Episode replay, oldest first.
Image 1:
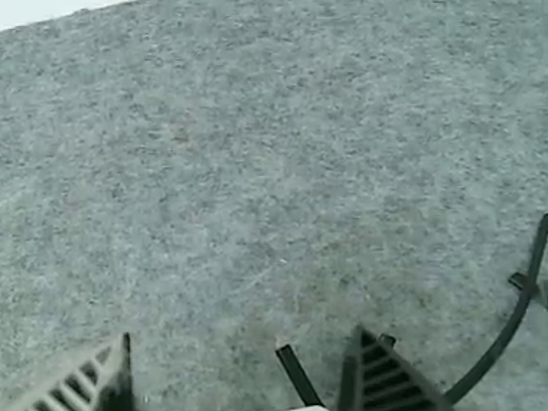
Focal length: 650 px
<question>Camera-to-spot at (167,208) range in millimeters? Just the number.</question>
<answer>275</answer>
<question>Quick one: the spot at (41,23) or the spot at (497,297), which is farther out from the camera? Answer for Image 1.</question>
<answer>spot at (41,23)</answer>
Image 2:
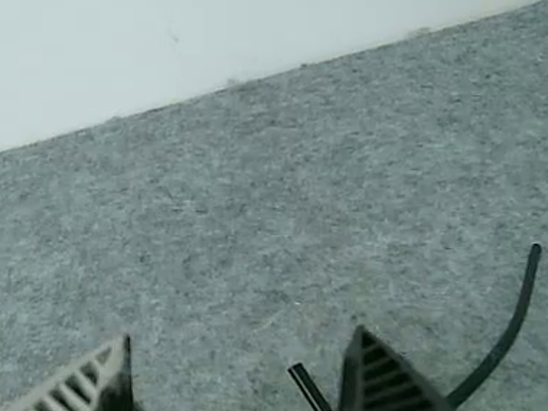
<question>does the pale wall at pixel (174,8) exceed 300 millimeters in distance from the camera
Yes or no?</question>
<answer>yes</answer>
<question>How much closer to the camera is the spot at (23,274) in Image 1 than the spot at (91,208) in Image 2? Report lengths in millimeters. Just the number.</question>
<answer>86</answer>
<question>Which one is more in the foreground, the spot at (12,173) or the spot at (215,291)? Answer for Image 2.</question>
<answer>spot at (215,291)</answer>
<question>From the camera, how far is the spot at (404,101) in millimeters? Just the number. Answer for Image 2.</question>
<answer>383</answer>
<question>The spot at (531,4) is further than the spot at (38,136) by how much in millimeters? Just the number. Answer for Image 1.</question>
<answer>47</answer>
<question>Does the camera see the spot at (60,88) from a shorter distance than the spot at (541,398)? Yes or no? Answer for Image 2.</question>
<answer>no</answer>
